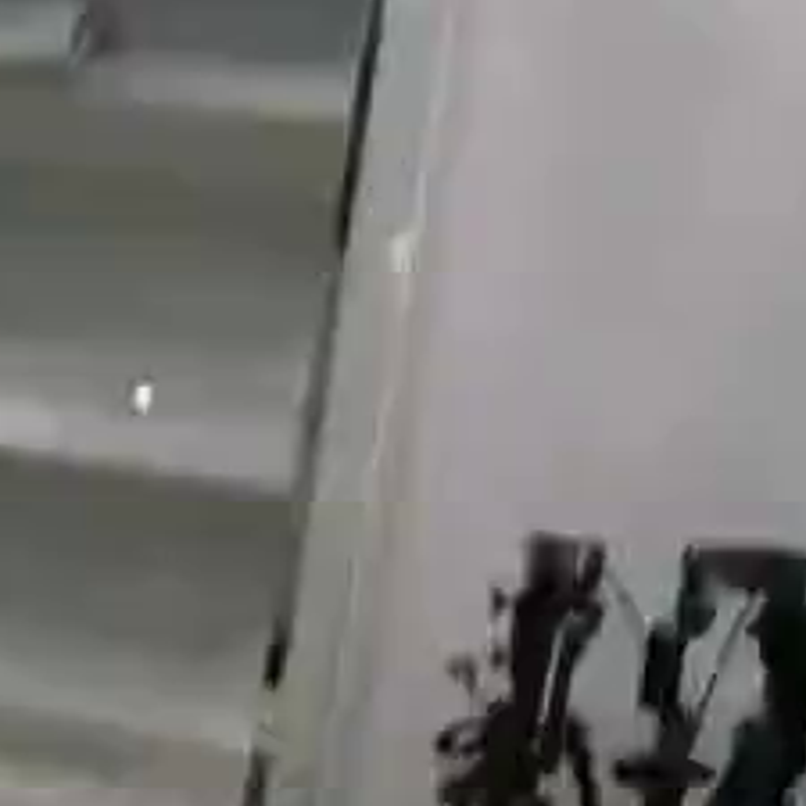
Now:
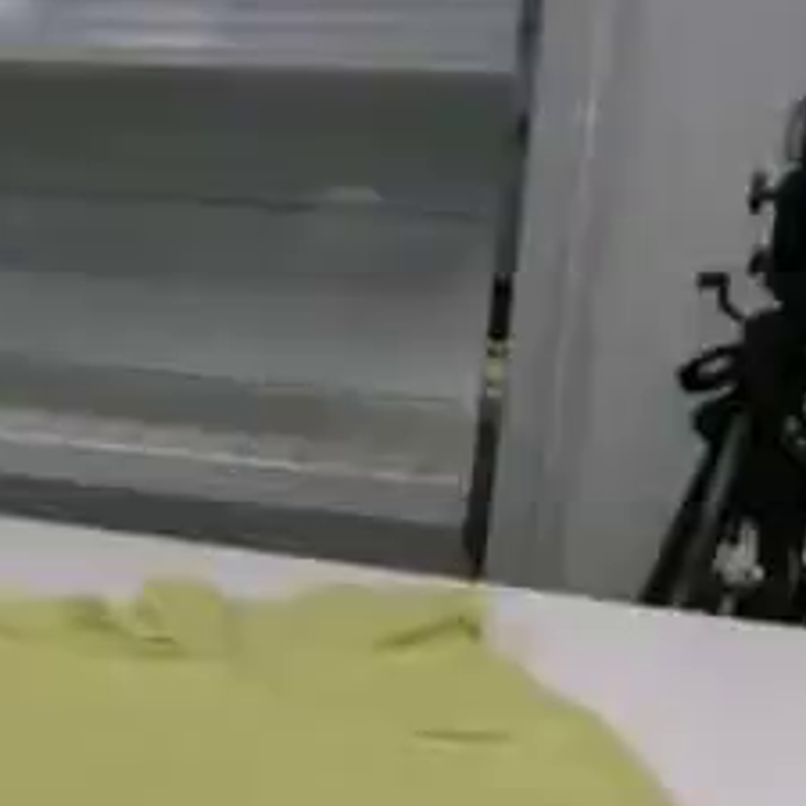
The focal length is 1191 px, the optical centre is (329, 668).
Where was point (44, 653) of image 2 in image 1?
out of view
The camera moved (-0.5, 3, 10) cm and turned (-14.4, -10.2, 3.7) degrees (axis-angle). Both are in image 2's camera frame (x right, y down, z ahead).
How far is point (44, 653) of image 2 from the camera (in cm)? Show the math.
Same point in image 1: out of view, so can't triangulate
Depth by eye ≈ 46.5 cm
